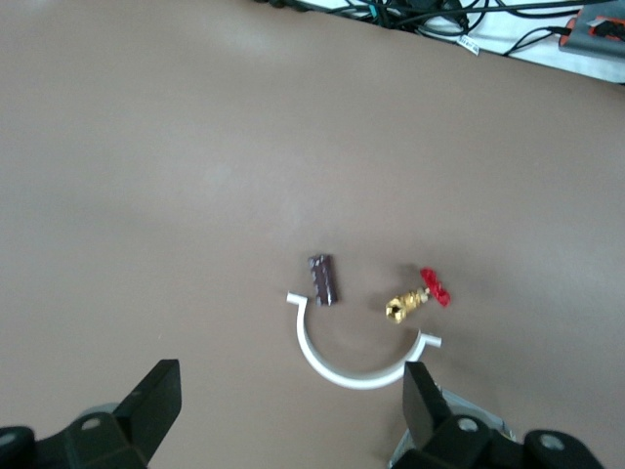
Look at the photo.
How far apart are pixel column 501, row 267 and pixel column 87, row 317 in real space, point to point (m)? around 0.569 metres
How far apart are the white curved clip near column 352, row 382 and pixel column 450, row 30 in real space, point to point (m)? around 0.458 metres
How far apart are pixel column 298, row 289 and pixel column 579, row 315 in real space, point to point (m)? around 0.352 metres
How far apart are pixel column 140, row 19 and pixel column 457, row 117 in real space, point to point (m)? around 0.444 metres
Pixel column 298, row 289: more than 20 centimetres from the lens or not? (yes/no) yes
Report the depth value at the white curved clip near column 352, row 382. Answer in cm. around 47.7 centimetres
